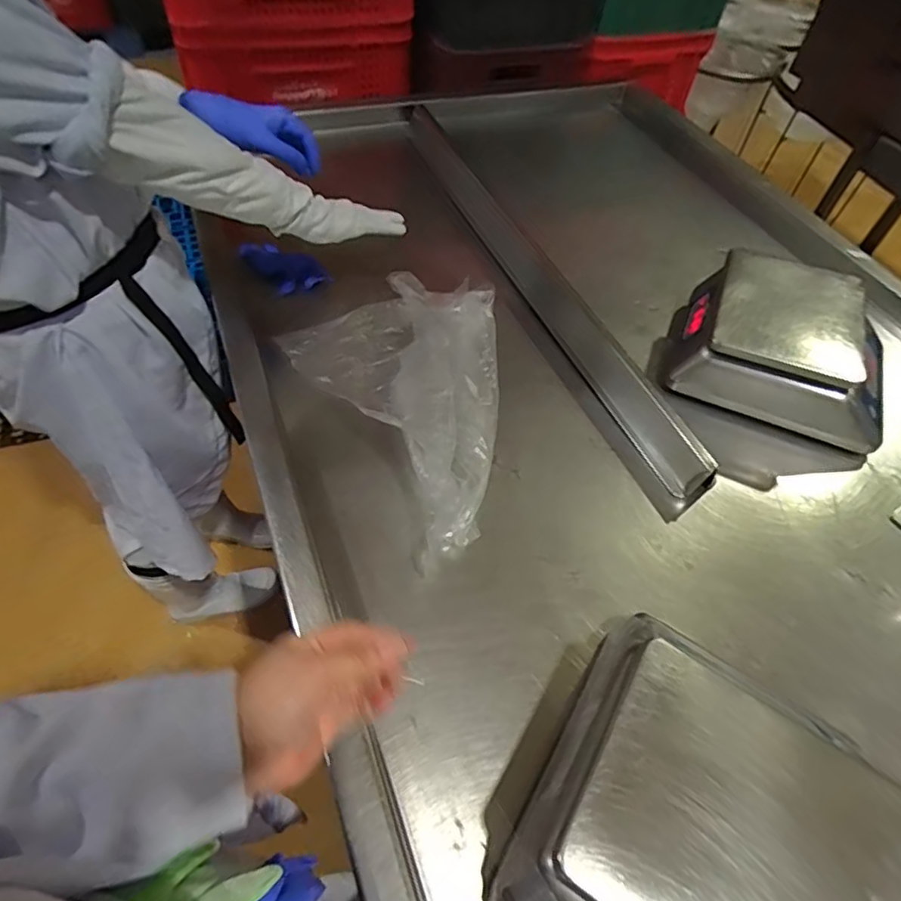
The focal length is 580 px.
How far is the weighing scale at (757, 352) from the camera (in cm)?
83.6
